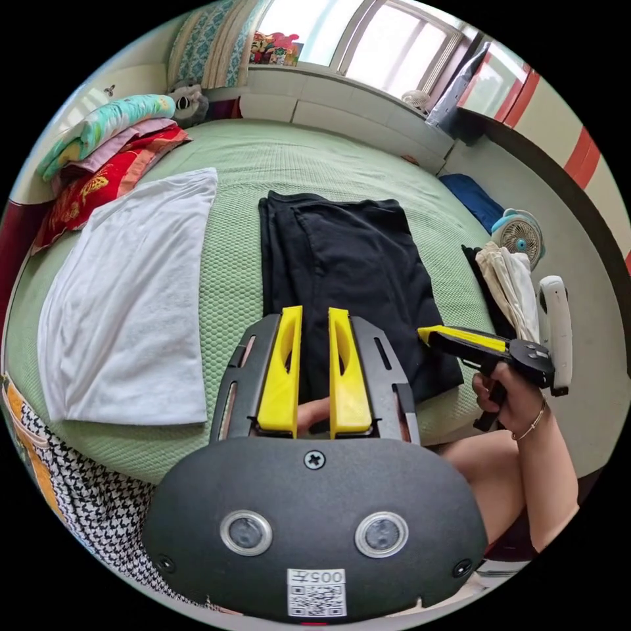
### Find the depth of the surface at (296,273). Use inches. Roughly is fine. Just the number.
10

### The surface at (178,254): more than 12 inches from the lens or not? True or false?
False.

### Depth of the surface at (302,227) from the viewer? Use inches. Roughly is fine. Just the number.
11

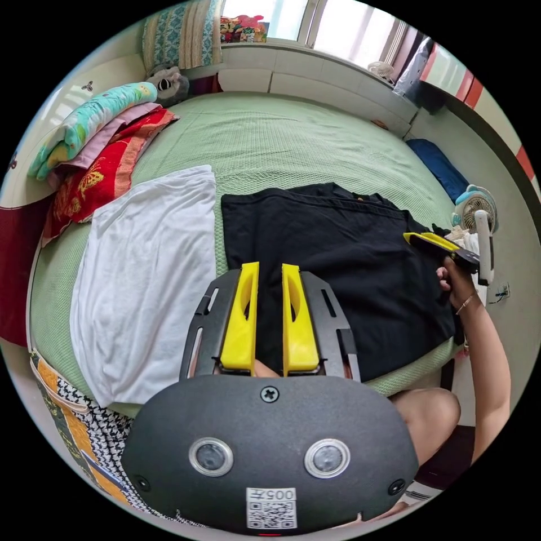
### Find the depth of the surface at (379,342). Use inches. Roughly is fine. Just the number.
10

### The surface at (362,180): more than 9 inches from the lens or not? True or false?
True.

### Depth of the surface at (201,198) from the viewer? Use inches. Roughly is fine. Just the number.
9

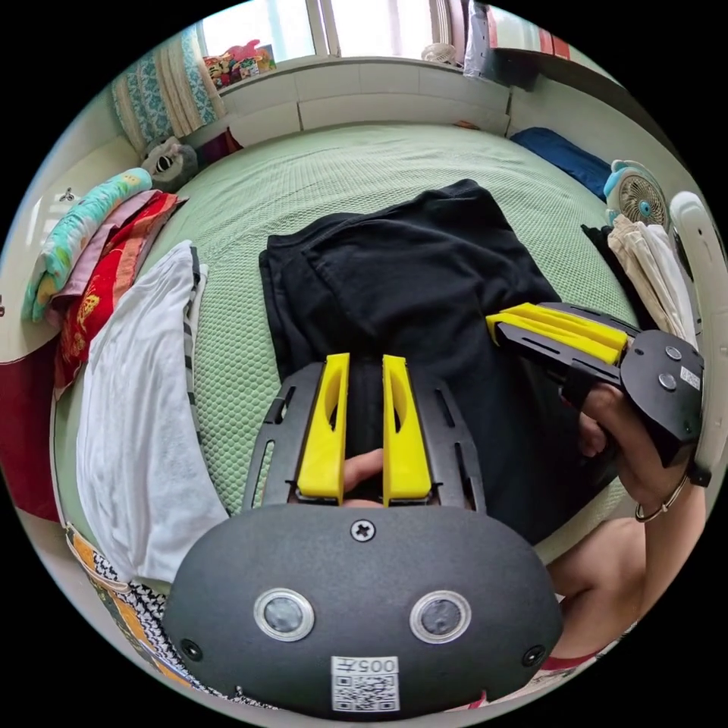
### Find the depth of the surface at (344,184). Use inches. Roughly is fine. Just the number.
12

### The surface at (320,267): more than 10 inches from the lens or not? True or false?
False.

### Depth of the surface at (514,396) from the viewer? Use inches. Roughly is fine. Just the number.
6

